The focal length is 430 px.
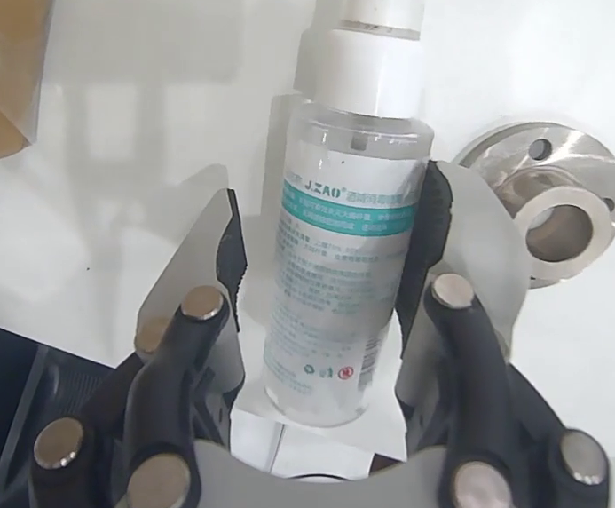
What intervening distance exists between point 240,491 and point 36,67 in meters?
0.14

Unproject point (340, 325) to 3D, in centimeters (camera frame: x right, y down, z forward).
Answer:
(0.8, 1.9, 11.7)

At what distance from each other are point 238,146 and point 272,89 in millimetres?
22

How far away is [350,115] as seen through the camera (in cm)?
10.3

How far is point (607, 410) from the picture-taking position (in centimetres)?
17.6

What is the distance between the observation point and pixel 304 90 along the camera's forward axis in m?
0.13

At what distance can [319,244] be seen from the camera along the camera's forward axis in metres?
0.11

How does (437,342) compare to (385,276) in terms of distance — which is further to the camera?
(385,276)

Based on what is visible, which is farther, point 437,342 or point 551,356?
point 551,356

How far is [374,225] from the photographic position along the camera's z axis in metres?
0.11

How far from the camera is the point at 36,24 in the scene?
120mm

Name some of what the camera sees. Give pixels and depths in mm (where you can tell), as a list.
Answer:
- steel flange (559, 213): 120 mm
- clear spray bottle (358, 100)

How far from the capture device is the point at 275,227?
152 mm

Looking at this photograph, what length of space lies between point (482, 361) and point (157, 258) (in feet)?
0.41

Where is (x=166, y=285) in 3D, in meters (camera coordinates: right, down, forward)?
(-0.033, 0.007, 0.099)

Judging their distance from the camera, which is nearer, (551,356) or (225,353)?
(225,353)

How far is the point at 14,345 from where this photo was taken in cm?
65.4

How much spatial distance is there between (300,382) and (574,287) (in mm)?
104
